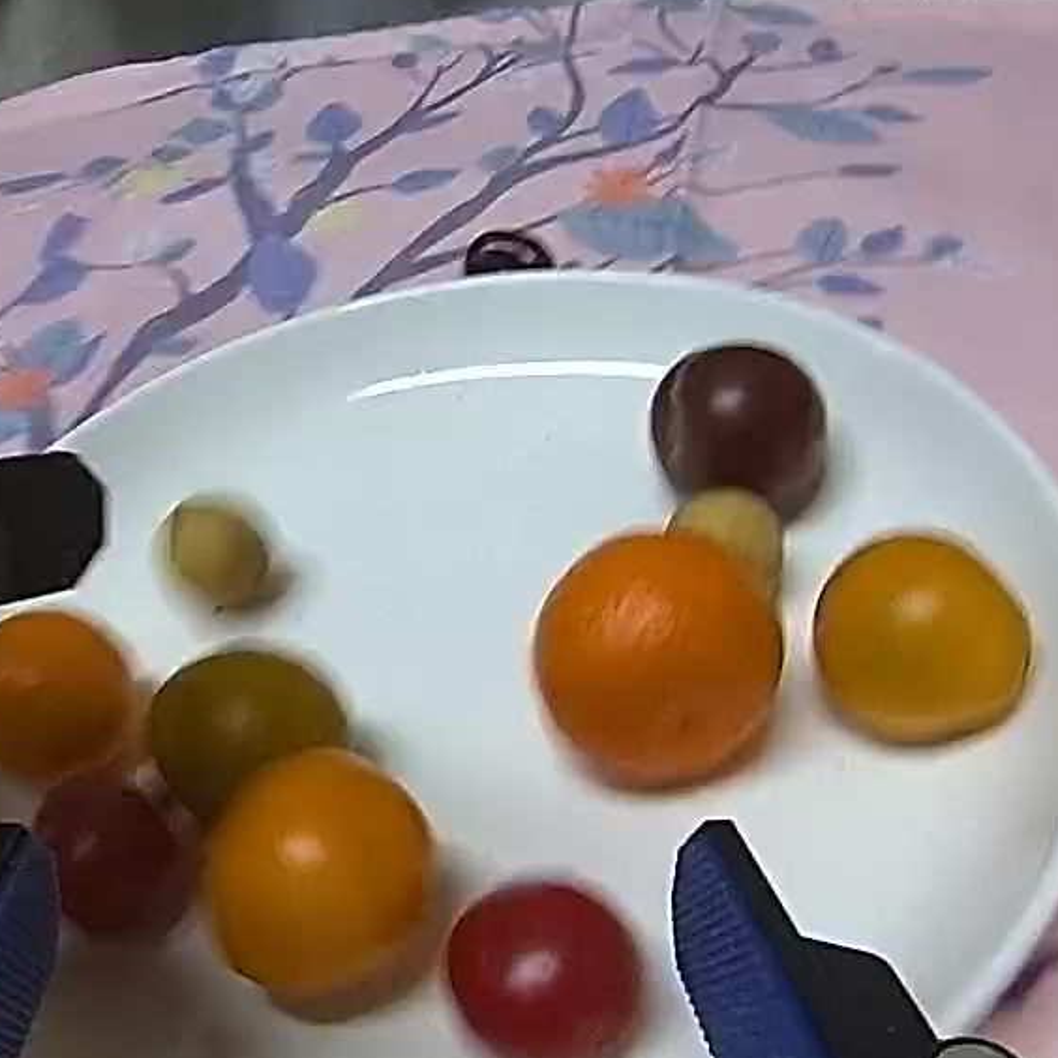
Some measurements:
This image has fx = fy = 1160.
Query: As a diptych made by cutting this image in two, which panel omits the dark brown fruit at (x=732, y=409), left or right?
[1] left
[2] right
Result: [1]
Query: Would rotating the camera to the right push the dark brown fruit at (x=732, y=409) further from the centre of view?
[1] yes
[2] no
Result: [2]
